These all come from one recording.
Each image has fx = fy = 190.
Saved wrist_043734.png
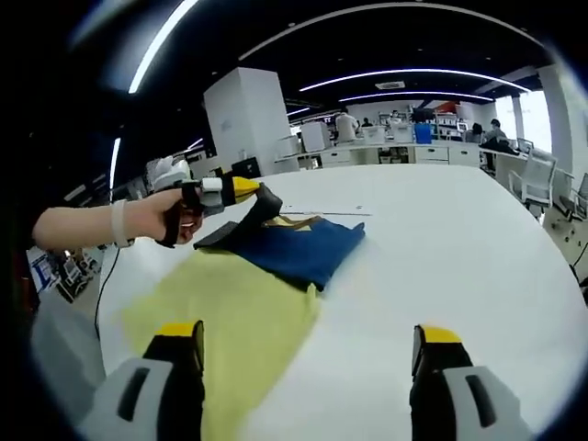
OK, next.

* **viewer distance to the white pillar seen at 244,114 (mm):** 2477
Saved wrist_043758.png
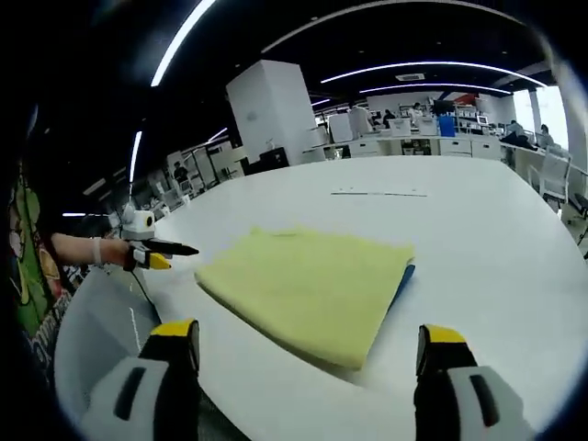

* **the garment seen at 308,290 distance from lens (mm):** 254
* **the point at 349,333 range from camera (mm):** 172
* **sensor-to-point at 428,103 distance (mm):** 4625
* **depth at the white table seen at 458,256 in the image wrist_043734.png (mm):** 215
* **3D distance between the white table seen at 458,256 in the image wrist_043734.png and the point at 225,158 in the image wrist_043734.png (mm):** 3512
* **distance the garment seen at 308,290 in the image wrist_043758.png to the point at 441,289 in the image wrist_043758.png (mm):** 177
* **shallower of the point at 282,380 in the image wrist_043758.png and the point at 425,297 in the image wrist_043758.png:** point at 282,380 in the image wrist_043758.png
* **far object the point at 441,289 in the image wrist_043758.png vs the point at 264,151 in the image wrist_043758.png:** point at 264,151 in the image wrist_043758.png
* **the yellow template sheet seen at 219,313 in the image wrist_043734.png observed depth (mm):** 226
